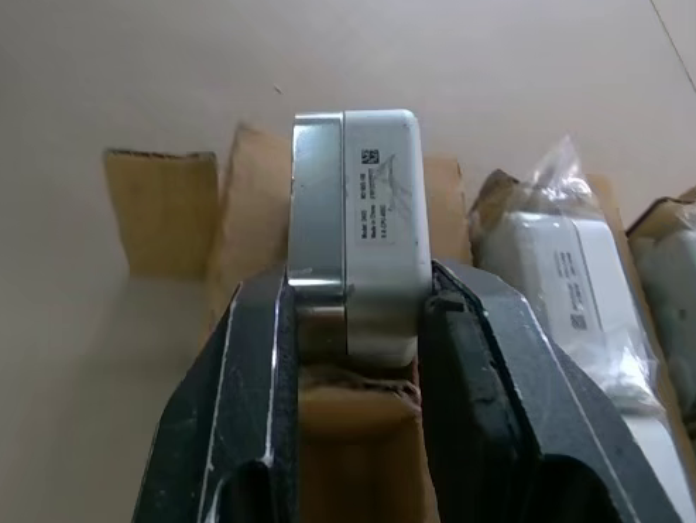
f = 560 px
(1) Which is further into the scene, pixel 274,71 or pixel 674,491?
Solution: Pixel 274,71 lies farther out.
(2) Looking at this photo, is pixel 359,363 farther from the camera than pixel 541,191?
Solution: No
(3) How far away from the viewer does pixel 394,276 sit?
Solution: 89 mm from the camera.
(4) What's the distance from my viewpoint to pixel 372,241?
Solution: Somewhere near 92 mm.
